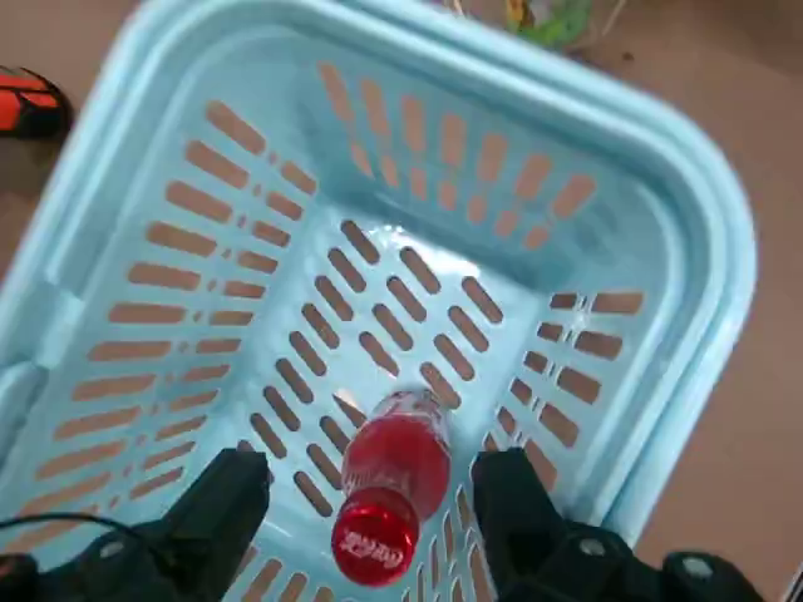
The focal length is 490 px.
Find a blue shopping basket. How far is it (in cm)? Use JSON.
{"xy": [627, 213], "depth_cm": 18.2}
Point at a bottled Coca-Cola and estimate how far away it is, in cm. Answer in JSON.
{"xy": [393, 467], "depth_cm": 19.3}
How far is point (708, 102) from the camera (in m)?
0.322
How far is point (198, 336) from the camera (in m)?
0.275
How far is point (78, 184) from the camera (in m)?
0.173
